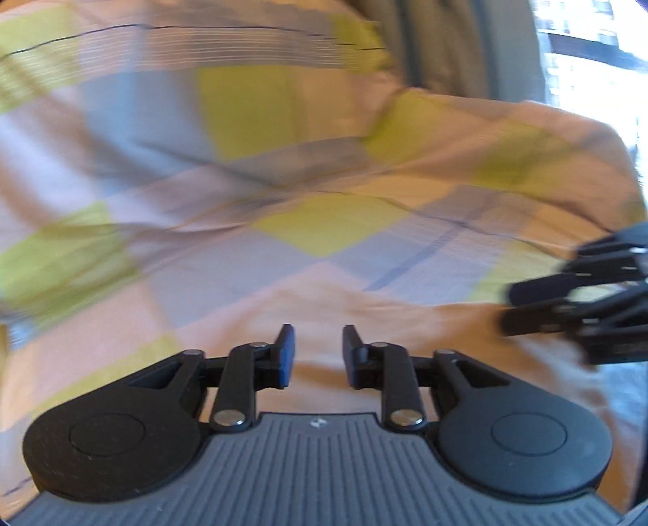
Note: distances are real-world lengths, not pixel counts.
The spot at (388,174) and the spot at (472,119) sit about 19.5cm from each other.
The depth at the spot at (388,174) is 52.0cm.
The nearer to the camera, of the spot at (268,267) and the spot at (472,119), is the spot at (268,267).
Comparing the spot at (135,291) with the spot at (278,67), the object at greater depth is the spot at (278,67).
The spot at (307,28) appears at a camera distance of 42.6cm.
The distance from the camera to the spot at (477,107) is 44.7cm.
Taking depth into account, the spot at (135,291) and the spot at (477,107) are 60.8cm apart.
